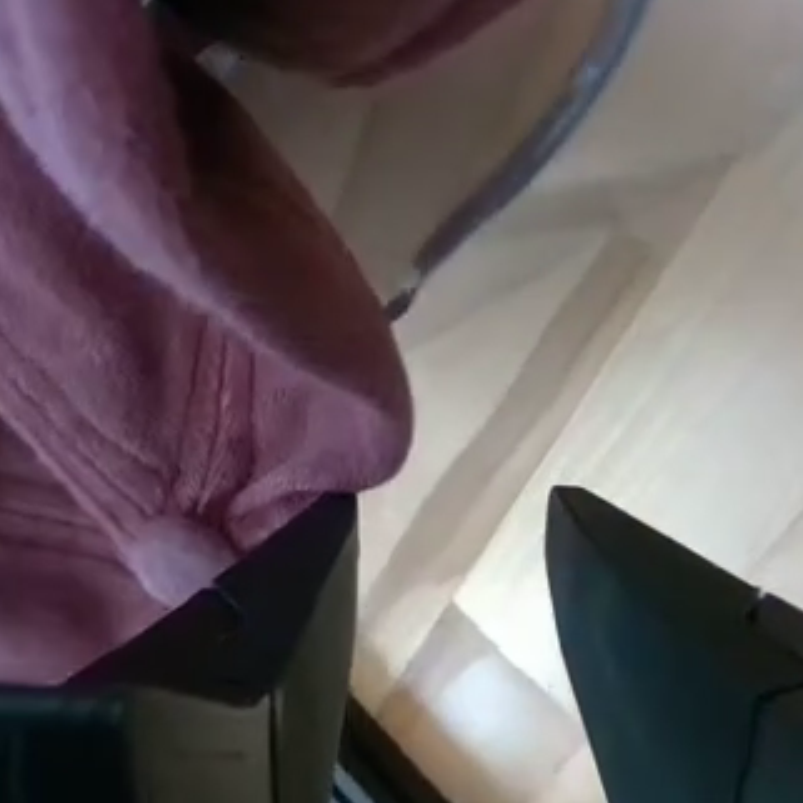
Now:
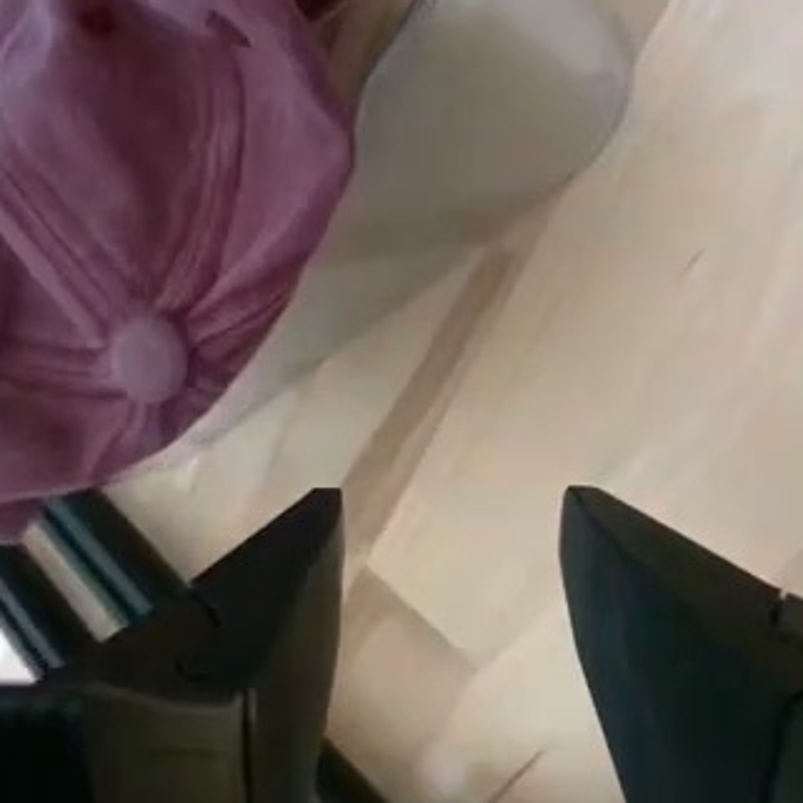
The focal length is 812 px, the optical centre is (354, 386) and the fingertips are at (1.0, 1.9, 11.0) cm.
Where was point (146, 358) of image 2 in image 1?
[181, 574]
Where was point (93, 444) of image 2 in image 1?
[125, 620]
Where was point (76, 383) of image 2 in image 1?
[86, 542]
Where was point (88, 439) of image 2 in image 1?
[117, 612]
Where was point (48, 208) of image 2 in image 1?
[6, 360]
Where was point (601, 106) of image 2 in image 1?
out of view
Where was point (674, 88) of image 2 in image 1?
out of view
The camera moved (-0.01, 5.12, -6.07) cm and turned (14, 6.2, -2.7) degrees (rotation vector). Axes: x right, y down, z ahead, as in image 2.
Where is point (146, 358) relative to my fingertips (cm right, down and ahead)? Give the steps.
In image 1: (181, 574)
Lens distortion: small
Corrected for the turn = (181, 574) rotated by (-14, -6.2, 2.7) degrees = (50, 799)
Parallax in y = 799 - 358 = 441 px
Pixels from centre = 799 - 386 = 413 px
Depth = (focal length · move down - pixels from centre · move ahead) / parallax = (812 · 5.12 - 413 · (-6.07)) / 441 = (4157.44 - (-2506.91)) / 441 = 6664.35 / 441 = 15.1 cm
Right of the camera = (x - centre x) · depth / focal length = (146 - 354) · 15.1 / 812 = -3.9 cm
Down from the camera = (y - centre y) · depth / focal length = (358 - 386) · 15.1 / 812 = -0.5 cm
From the fingertips = (right, down, depth) - fingertips = (-3.9, -0.5, 15.1) - (1.0, 1.9, 11.0) = (-4.9, -2.4, 4.1) cm
Between the fingers? no
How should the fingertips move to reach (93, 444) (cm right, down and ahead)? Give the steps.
In image 1: (125, 620)
Lens distortion: small
Corrected for the turn = (125, 620) rotated by (-14, -6.2, 2.7) degrees = (-23, 856)
Parallax in y = 856 - 444 = 412 px
Pixels from centre = 856 - 386 = 470 px
Depth = (focal length · move down - pixels from centre · move ahead) / parallax = (812 · 5.12 - 470 · (-6.07)) / 412 = (4157.44 - (-2852.9)) / 412 = 7010.34 / 412 = 17.0 cm
Right of the camera = (x - centre x) · depth / focal length = (93 - 354) · 17.0 / 812 = -5.5 cm
Down from the camera = (y - centre y) · depth / focal length = (444 - 386) · 17.0 / 812 = 1.2 cm
From the fingertips = (right, down, depth) - fingertips = (-5.5, 1.2, 17.0) - (1.0, 1.9, 11.0) = (-6.5, -0.7, 6.0) cm
Between the fingers? no
